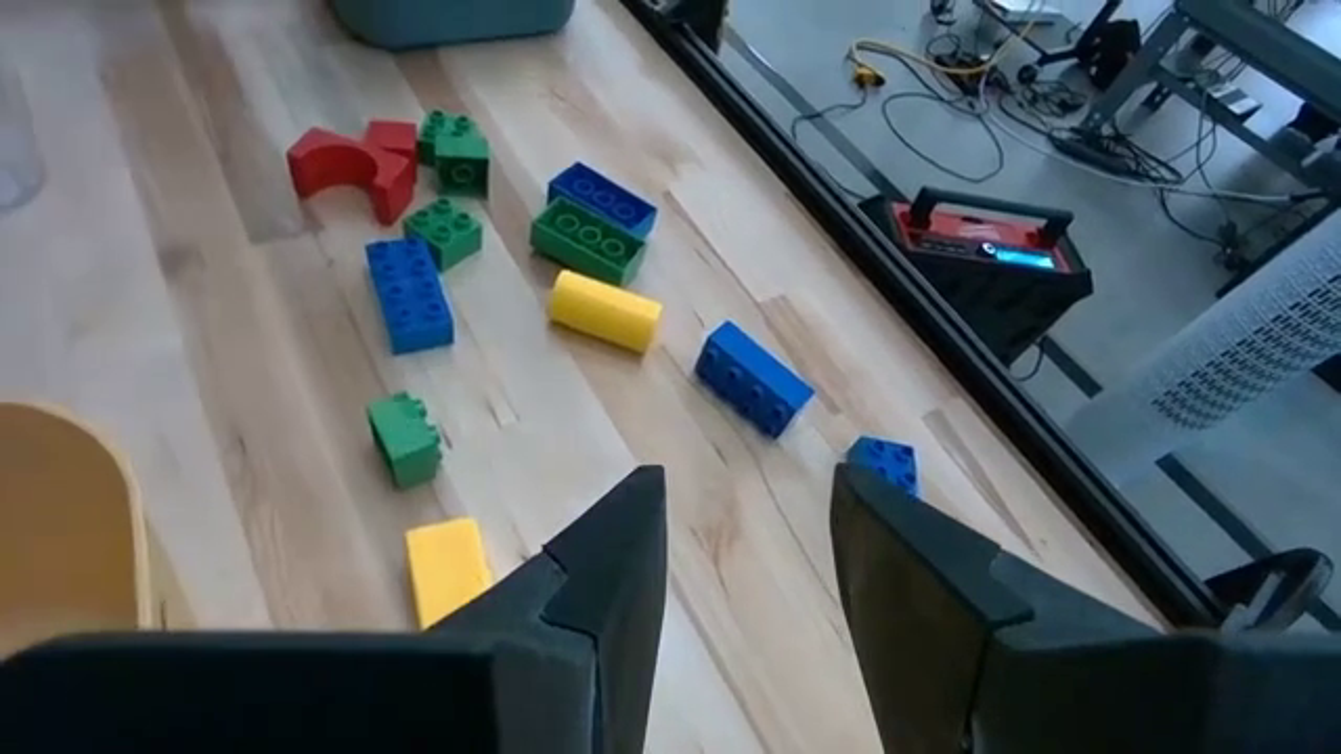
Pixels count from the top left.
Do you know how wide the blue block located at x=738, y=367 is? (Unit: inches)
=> It measures about 1.4 inches.
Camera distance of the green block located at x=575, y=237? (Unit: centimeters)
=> That's 42.1 centimeters.
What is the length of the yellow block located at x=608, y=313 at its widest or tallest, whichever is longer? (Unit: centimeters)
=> Roughly 5.9 centimeters at its longest.
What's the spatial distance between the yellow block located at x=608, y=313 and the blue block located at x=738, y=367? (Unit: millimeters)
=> approx 78 millimeters
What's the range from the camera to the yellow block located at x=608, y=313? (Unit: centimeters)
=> It's about 38.1 centimeters away.
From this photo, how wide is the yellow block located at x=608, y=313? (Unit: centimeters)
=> It's about 3.0 centimeters across.
